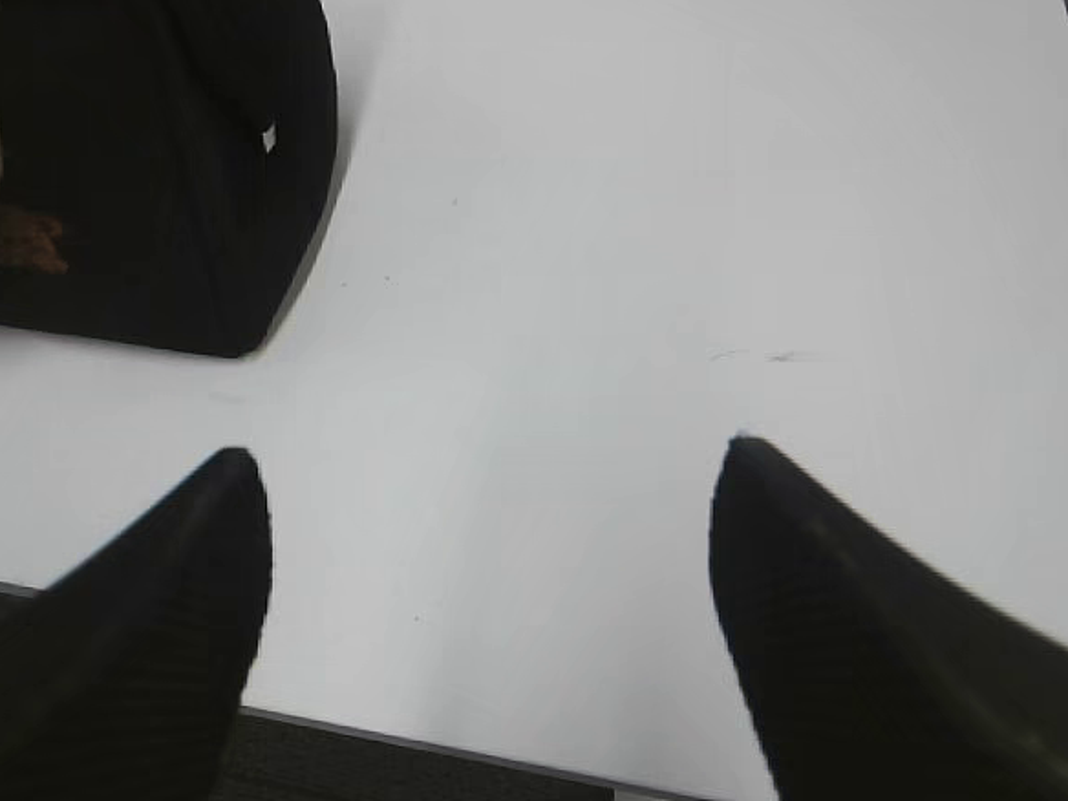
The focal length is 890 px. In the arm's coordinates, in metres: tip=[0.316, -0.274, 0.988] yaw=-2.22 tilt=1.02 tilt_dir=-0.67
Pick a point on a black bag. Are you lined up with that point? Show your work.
Black bag: at (152, 125)
Spot straight below the gripper: (468, 778)
Offset right in the picture ≈ -0.106 m
Offset up in the picture ≈ 0.178 m
Picture right, in the arm's axes = (cos(yaw), sin(yaw)) = (cos(-2.22), sin(-2.22)) = (-0.605, -0.797)
Picture up, in the arm's axes = (-sin(yaw), cos(yaw)) = (0.797, -0.605)
Move = offset right · picture right + offset up · picture up = -0.106 · (-0.605, -0.797) + 0.178 · (0.797, -0.605) = (0.206, -0.023) m
Target = tip + move = (0.316, -0.274) + (0.206, -0.023) = (0.522, -0.297) m
Distance to move = √(0.206² + (-0.023)²) = 0.207 m
Lined up (within 0.02 m)? 0.207 ≥ 0.02, so no
